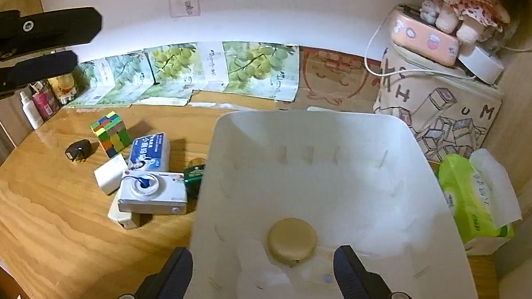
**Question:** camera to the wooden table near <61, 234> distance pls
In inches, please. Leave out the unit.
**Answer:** 11.0

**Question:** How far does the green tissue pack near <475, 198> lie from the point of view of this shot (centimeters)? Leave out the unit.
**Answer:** 21.9

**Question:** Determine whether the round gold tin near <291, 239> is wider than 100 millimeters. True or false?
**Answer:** False.

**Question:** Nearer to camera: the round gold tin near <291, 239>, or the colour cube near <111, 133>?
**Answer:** round gold tin

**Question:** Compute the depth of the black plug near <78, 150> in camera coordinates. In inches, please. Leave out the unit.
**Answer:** 14.6

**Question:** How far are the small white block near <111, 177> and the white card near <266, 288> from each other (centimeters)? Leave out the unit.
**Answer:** 27.1

